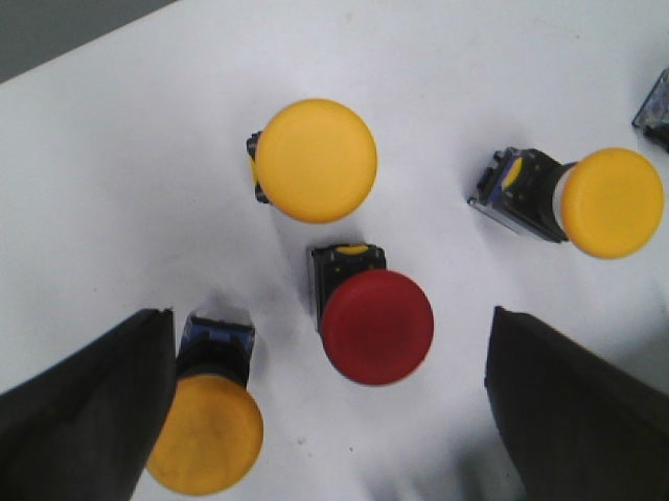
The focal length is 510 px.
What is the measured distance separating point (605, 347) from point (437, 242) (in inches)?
4.33

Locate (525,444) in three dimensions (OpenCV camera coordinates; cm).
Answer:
(3.5, 4.0, 9.6)

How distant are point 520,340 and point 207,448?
0.109 meters

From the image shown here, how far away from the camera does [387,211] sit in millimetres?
243

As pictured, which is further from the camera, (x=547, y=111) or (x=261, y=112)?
(x=547, y=111)

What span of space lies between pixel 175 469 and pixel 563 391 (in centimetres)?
12.7

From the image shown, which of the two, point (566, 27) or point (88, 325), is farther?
point (566, 27)

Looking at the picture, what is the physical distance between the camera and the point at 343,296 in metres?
0.168

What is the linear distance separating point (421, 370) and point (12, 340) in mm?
185

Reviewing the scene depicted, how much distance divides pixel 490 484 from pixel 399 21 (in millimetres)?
235

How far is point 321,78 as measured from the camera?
0.230 metres

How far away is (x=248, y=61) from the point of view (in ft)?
0.735

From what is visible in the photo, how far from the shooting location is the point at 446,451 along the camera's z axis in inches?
10.28

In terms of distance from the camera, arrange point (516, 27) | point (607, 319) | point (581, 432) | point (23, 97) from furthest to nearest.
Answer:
point (607, 319) → point (516, 27) → point (23, 97) → point (581, 432)

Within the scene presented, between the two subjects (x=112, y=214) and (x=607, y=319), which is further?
(x=607, y=319)

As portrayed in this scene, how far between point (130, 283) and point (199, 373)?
0.074 meters

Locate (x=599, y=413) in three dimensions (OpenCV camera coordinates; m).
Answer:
(0.038, 0.027, 0.075)

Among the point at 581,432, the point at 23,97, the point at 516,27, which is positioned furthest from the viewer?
the point at 516,27

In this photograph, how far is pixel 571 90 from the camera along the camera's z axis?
25.2 centimetres

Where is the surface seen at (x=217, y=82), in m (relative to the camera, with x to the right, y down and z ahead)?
(-0.051, -0.063, 0.223)

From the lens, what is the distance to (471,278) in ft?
0.833

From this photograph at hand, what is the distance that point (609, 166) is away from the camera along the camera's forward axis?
7.00 inches

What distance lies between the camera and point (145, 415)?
9.6cm
